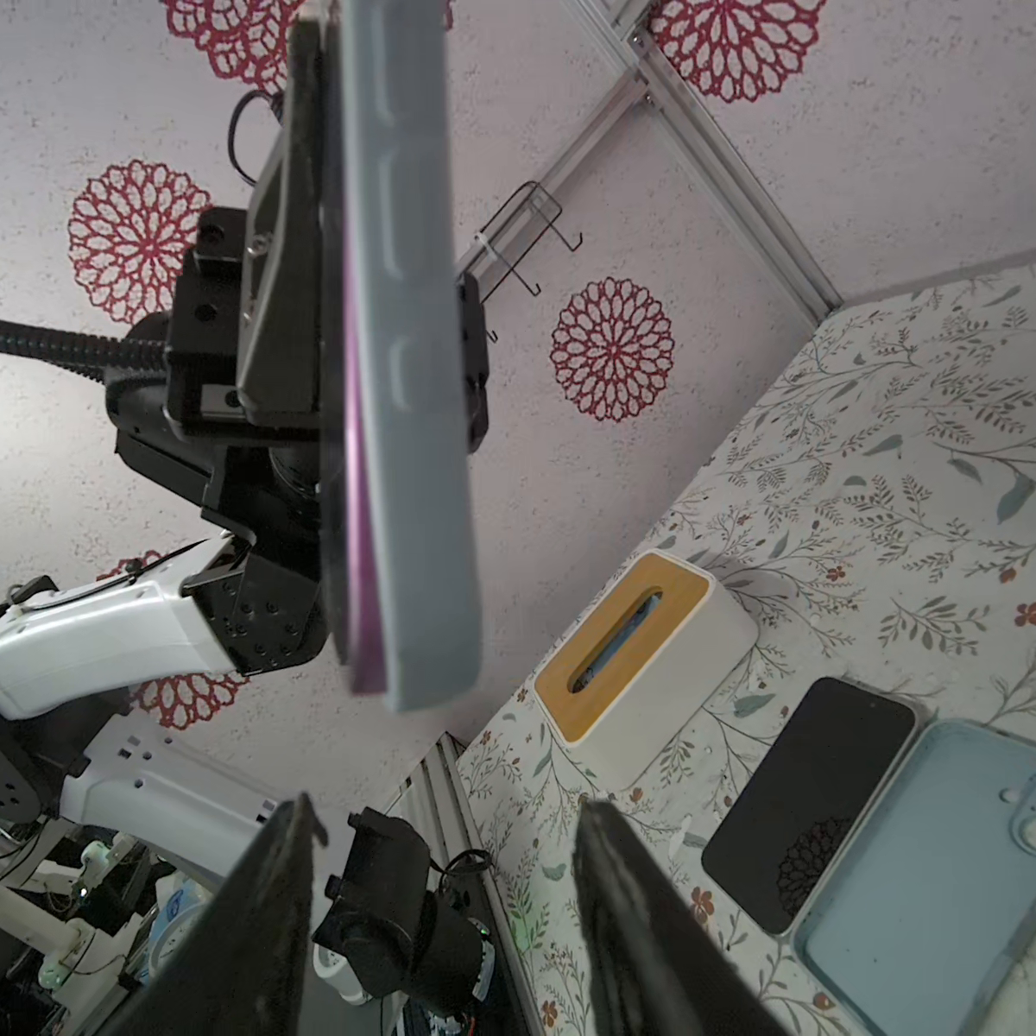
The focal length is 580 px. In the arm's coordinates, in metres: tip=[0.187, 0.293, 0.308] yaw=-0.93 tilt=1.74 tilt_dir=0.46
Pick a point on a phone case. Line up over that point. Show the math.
Phone case: pixel (921, 919)
Spot straight below the gripper: below the image
Error right in the image ≈ 0.035 m
Error up in the image ≈ 0.154 m
Image right, in the arm's axes = (cos(yaw), sin(yaw)) = (cos(-0.93), sin(-0.93)) = (0.598, -0.802)
Image up, in the arm's axes = (-sin(yaw), cos(yaw)) = (0.802, 0.598)
Move = error right × image right + error up × image up = 0.035 × (0.598, -0.802) + 0.154 × (0.802, 0.598) = (0.144, 0.064) m
New position = tip + move = (0.187, 0.293) + (0.144, 0.064) = (0.331, 0.357) m
Length of the move = √(0.144² + 0.064²) = 0.158 m
Lined up to begin with (within 0.02 m)? 0.158 ≥ 0.02, so no
